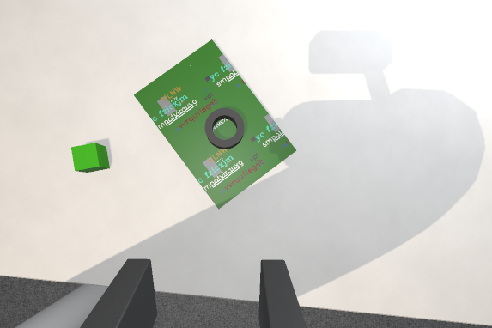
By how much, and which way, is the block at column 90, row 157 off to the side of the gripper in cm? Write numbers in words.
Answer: left: eighteen centimetres
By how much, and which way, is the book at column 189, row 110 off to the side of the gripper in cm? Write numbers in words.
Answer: left: six centimetres
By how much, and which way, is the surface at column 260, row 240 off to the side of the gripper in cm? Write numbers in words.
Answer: right: four centimetres
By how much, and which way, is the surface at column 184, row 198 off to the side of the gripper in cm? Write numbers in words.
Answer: left: six centimetres
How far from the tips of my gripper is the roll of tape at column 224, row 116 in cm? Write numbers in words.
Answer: twenty-nine centimetres
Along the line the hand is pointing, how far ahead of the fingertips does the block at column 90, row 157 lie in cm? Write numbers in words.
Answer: twenty-six centimetres
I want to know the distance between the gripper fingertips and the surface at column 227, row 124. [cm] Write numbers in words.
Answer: thirty centimetres
